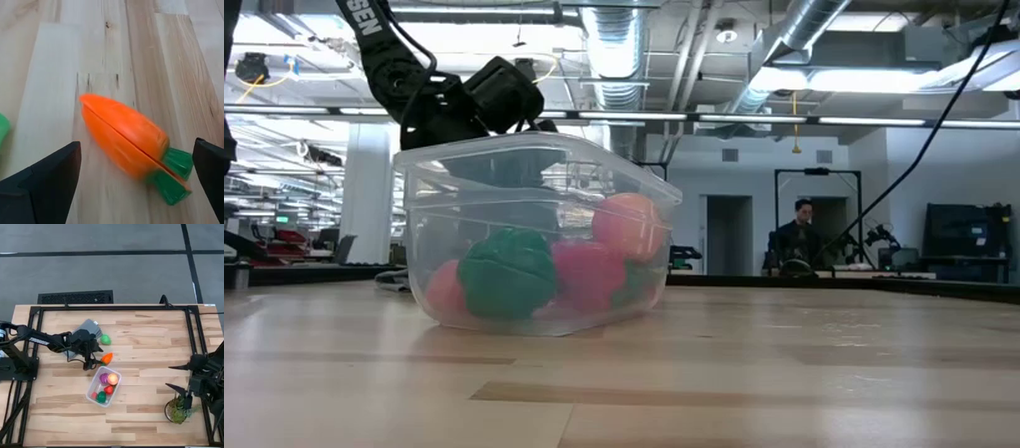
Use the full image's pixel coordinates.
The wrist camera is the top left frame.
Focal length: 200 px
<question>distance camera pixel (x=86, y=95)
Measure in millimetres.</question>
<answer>Close to 146 mm.</answer>
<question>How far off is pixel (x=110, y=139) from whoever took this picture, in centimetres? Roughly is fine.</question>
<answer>It's 13 cm away.</answer>
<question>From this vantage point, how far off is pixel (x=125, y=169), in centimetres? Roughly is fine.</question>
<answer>Its depth is about 13 cm.</answer>
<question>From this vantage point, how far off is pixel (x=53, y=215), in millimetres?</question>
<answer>Roughly 73 mm from the viewpoint.</answer>
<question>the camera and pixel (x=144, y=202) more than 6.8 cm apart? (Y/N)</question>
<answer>Y</answer>
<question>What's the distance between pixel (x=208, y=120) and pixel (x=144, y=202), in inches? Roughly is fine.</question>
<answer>Just about 4 in.</answer>
